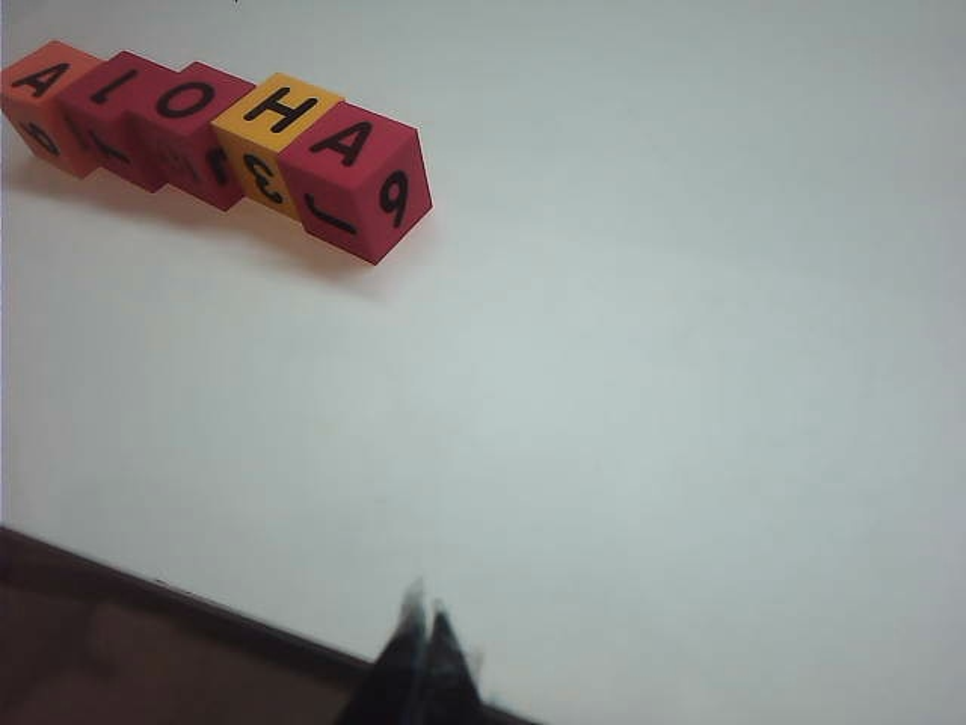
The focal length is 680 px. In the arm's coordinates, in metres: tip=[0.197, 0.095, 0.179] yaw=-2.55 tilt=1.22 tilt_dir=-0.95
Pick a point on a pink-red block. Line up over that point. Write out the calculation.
Pink-red block: at (98, 101)
Where the gripper would land: below the image
Error right in the image ≈ -0.220 m
Error up in the image ≈ 0.306 m
Image right, in the arm's axes = (cos(yaw), sin(yaw)) = (cos(-2.55), sin(-2.55)) = (-0.830, -0.558)
Image up, in the arm's axes = (-sin(yaw), cos(yaw)) = (0.558, -0.830)
Move = error right × image right + error up × image up = -0.220 × (-0.830, -0.558) + 0.306 × (0.558, -0.830) = (0.353, -0.131) m
Target = tip + move = (0.197, 0.095) + (0.353, -0.131) = (0.550, -0.036) m
Distance to move = √(0.353² + (-0.131)²) = 0.377 m
Already lined up (within 0.02 m)? 0.377 ≥ 0.02, so no
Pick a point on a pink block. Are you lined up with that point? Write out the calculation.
Pink block: at (353, 172)
Where the gripper would land: below the image
Error right in the image ≈ -0.070 m
Error up in the image ≈ 0.236 m
Image right, in the arm's axes = (cos(yaw), sin(yaw)) = (cos(-2.55), sin(-2.55)) = (-0.830, -0.558)
Image up, in the arm's axes = (-sin(yaw), cos(yaw)) = (0.558, -0.830)
Move = error right × image right + error up × image up = -0.070 × (-0.830, -0.558) + 0.236 × (0.558, -0.830) = (0.190, -0.157) m
Target = tip + move = (0.197, 0.095) + (0.190, -0.157) = (0.387, -0.062) m
Distance to move = √(0.190² + (-0.157)²) = 0.246 m
Lined up (within 0.02 m)? 0.246 ≥ 0.02, so no
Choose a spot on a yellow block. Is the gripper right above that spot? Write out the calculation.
Yellow block: at (287, 104)
Where the gripper would land: below the image
Error right in the image ≈ -0.113 m
Error up in the image ≈ 0.293 m
Image right, in the arm's axes = (cos(yaw), sin(yaw)) = (cos(-2.55), sin(-2.55)) = (-0.830, -0.558)
Image up, in the arm's axes = (-sin(yaw), cos(yaw)) = (0.558, -0.830)
Move = error right × image right + error up × image up = -0.113 × (-0.830, -0.558) + 0.293 × (0.558, -0.830) = (0.257, -0.180) m
Target = tip + move = (0.197, 0.095) + (0.257, -0.180) = (0.454, -0.085) m
Distance to move = √(0.257² + (-0.180)²) = 0.314 m
Lined up (within 0.02 m)? 0.314 ≥ 0.02, so no
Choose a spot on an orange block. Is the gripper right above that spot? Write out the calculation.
Orange block: at (38, 76)
Where the gripper would land: below the image
Error right in the image ≈ -0.266 m
Error up in the image ≈ 0.333 m
Image right, in the arm's axes = (cos(yaw), sin(yaw)) = (cos(-2.55), sin(-2.55)) = (-0.830, -0.558)
Image up, in the arm's axes = (-sin(yaw), cos(yaw)) = (0.558, -0.830)
Move = error right × image right + error up × image up = -0.266 × (-0.830, -0.558) + 0.333 × (0.558, -0.830) = (0.407, -0.128) m
Target = tip + move = (0.197, 0.095) + (0.407, -0.128) = (0.604, -0.033) m
Distance to move = √(0.407² + (-0.128)²) = 0.427 m
Lined up (within 0.02 m)? 0.427 ≥ 0.02, so no
